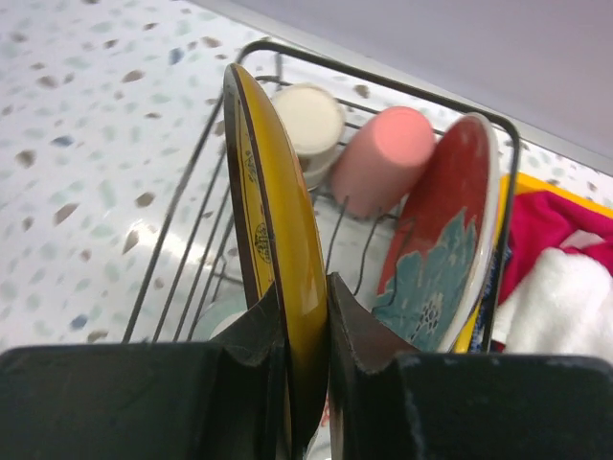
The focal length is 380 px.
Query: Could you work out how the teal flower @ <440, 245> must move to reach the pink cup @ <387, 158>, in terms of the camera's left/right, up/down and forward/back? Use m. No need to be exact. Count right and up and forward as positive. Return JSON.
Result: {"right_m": -0.04, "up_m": 0.07, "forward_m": 0.00}
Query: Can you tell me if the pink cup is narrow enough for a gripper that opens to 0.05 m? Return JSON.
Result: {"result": false}
